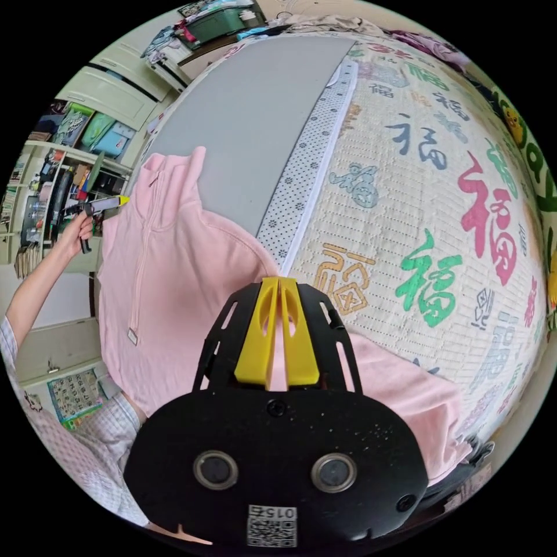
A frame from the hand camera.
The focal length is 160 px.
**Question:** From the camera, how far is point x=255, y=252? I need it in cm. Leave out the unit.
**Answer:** 18

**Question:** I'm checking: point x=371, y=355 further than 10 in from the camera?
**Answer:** No

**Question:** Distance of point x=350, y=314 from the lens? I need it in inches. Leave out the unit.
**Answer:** 7

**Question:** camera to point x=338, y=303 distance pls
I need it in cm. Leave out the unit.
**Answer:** 17

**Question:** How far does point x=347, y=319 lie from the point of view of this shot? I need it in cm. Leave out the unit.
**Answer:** 17

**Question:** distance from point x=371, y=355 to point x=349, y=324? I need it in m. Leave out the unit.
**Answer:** 0.05

